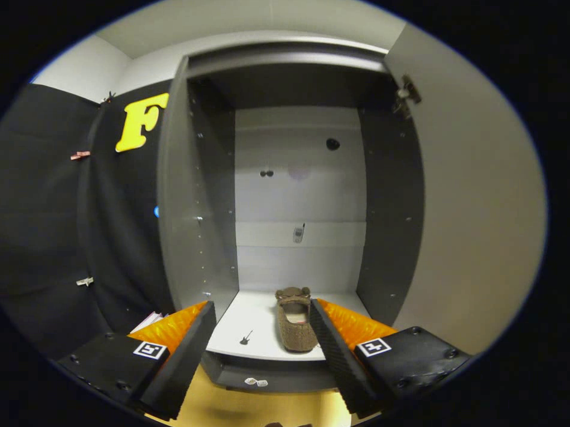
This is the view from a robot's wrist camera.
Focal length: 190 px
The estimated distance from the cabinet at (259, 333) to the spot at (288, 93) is 63.8 cm.
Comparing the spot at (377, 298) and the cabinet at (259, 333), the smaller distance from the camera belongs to the cabinet at (259, 333).
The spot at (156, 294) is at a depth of 62.3 cm.
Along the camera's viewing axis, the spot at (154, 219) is 62.1 cm out.
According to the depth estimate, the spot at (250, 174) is 51.1 cm from the camera.
